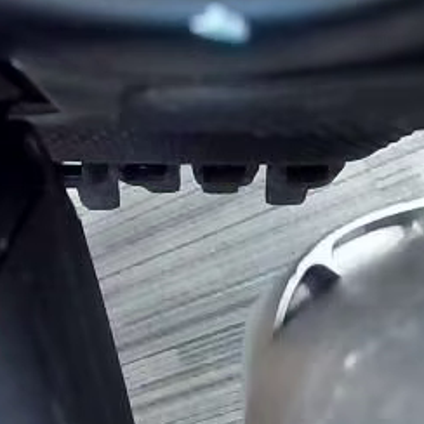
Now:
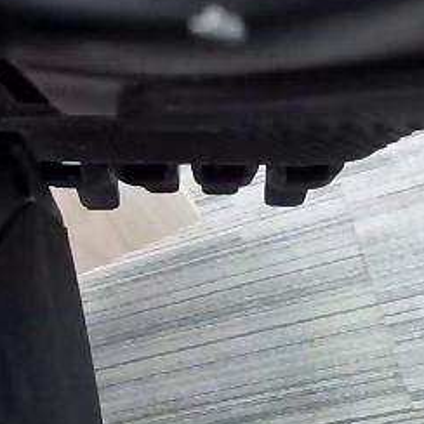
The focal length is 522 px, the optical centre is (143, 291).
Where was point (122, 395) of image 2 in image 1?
[128, 301]
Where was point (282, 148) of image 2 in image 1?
on the gripper
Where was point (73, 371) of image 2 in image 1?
on the gripper
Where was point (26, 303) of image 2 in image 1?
on the gripper
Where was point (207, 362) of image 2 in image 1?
[205, 255]
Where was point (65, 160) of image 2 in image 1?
on the gripper
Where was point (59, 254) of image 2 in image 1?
on the gripper
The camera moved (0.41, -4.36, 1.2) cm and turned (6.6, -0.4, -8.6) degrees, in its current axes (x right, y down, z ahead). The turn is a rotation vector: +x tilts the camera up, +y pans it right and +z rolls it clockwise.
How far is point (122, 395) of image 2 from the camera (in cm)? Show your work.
Same point in image 1: (128, 301)
Lens distortion: small
With the camera's turn undone = (128, 301) rotated by (-6.6, 0.4, 8.6) degrees = (126, 359)
Disparity in y = 359 - 395 = -36 px
Pixels from centre = 359 - 291 = 68 px
Depth = (focal length * move down - pixels from centre * move ahead) / disparity = (522 * (-4.36) - 68 * 1.2) / (-36) = (-2275.92 - 81.6) / (-36) = -2357.52 / (-36) = 65.5 cm
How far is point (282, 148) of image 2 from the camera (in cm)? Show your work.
Same point in image 1: it moves with the camera, so can't triangulate
Depth by eye ~ 8.0 cm
